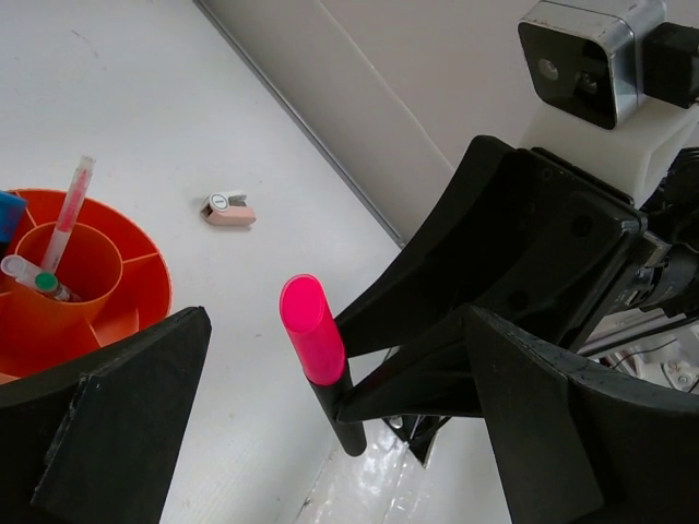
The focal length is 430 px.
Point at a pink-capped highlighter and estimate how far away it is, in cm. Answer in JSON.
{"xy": [304, 310], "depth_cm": 13.7}
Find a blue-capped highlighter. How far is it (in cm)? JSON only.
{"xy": [13, 206], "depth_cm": 28.8}
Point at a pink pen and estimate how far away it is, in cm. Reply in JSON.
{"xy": [76, 193], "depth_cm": 27.0}
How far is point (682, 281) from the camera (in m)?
0.215
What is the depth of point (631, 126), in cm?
14.7
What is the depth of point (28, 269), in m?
0.229
